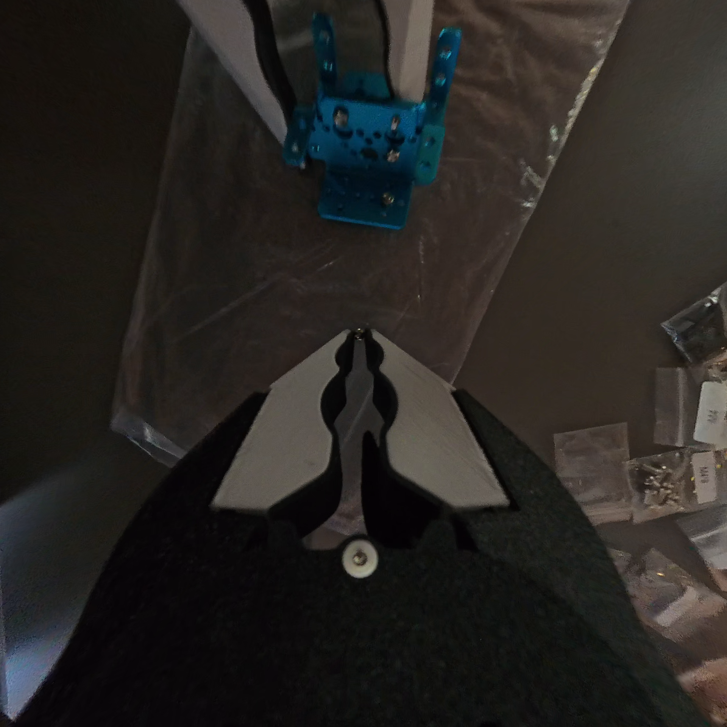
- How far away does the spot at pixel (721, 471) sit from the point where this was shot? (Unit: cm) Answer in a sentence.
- The spot at pixel (721, 471) is at a depth of 16.7 cm.
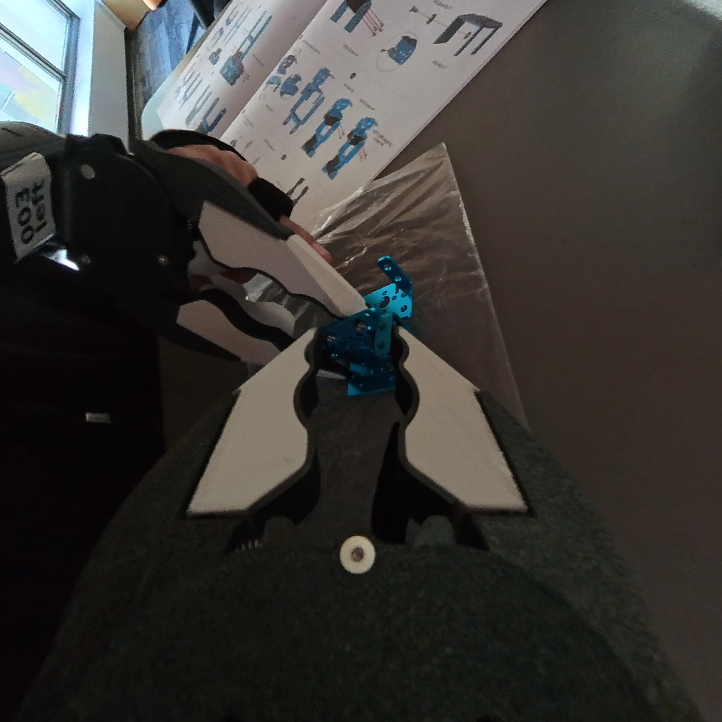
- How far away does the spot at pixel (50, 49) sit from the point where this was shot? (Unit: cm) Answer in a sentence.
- The spot at pixel (50, 49) is at a depth of 255.2 cm.
